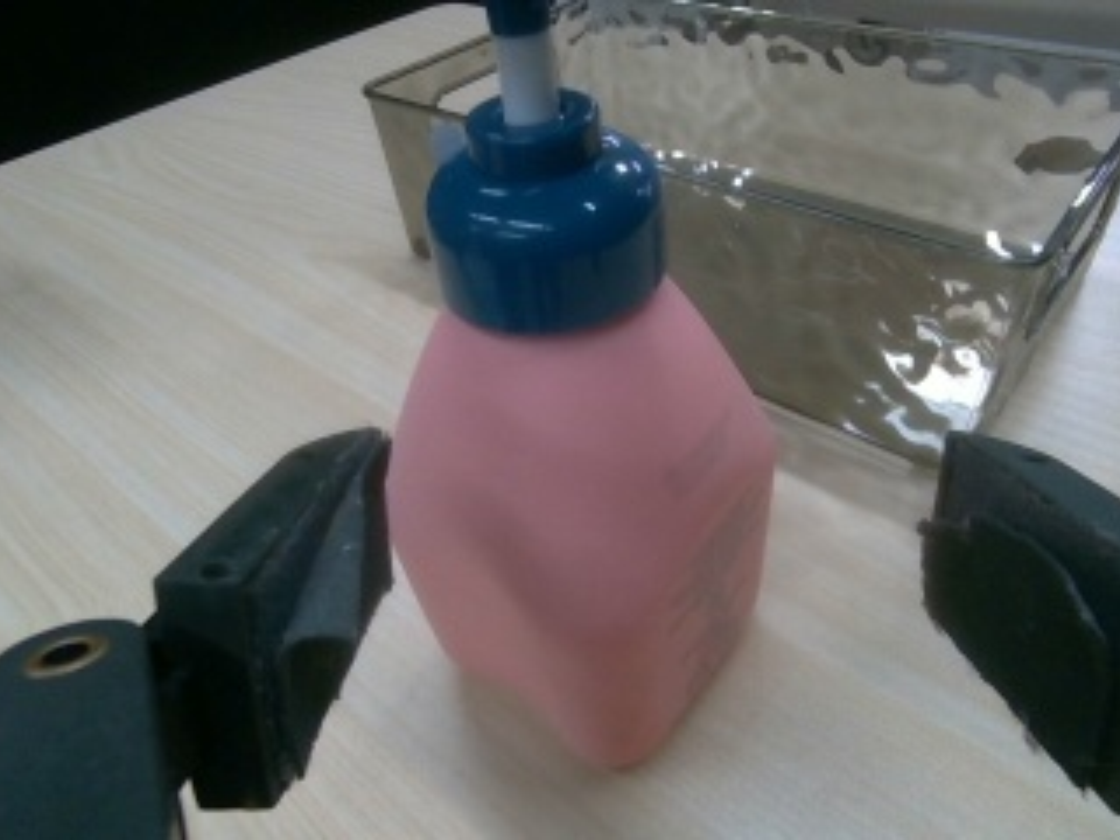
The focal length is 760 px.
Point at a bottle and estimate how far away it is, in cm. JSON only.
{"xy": [579, 477], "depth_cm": 12.3}
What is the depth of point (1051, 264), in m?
0.19
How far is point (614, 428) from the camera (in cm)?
12.2
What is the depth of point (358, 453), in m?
0.09
